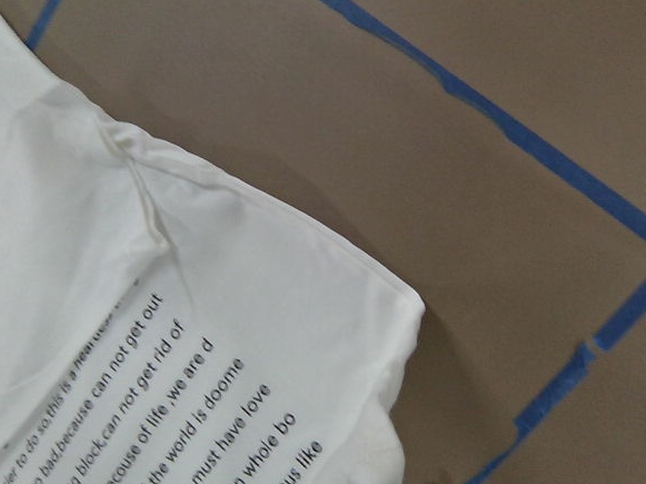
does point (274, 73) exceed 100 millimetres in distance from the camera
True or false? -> True
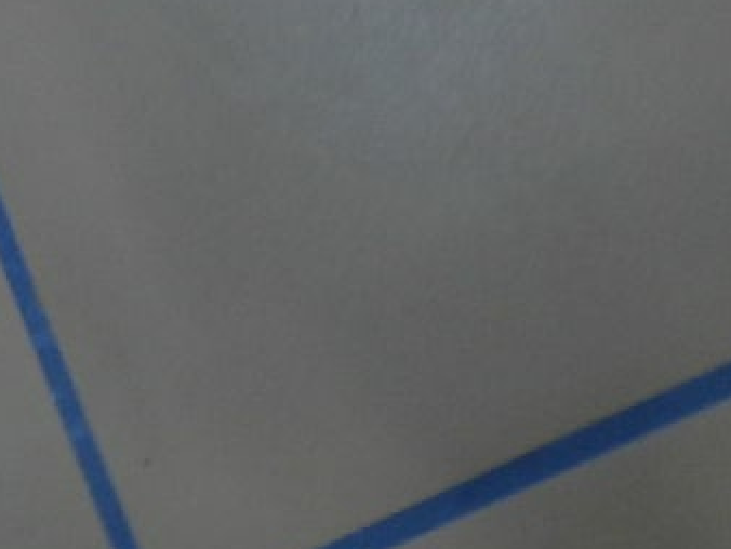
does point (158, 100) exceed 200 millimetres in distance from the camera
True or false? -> True
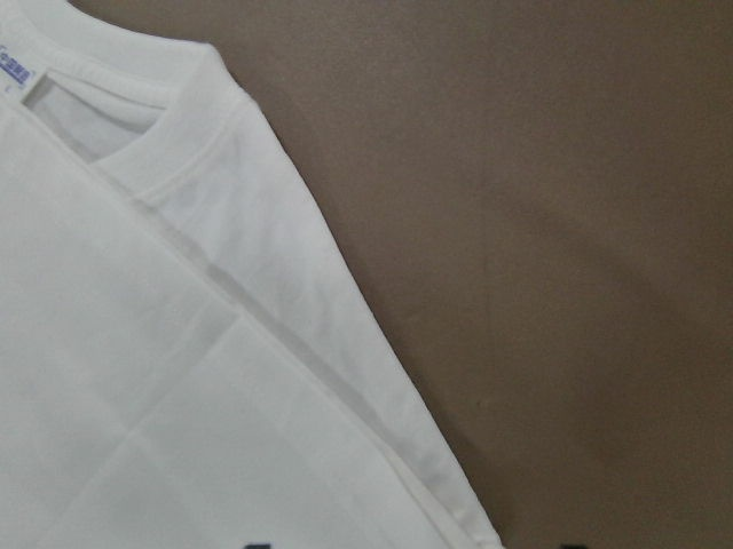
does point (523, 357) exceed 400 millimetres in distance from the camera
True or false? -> False
